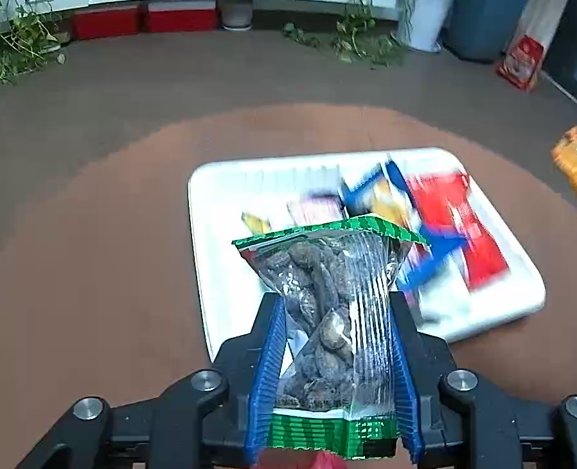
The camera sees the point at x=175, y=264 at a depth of 354 mm.
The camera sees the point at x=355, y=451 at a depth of 102 mm.
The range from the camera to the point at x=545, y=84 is 2423 mm.
